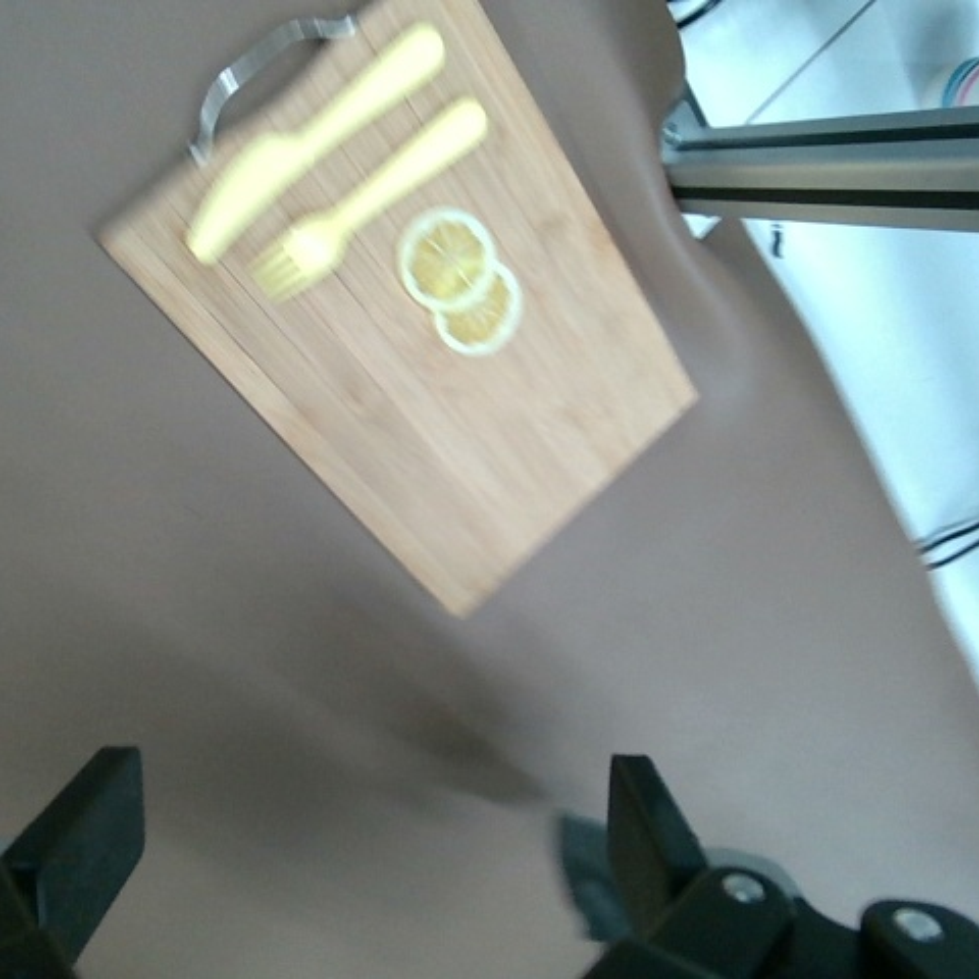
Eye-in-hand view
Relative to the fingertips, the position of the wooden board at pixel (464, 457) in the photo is higher.
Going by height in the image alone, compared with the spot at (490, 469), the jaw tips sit lower.
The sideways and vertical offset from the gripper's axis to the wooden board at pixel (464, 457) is 3 cm right and 6 cm up.
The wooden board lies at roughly 52 cm from the camera.
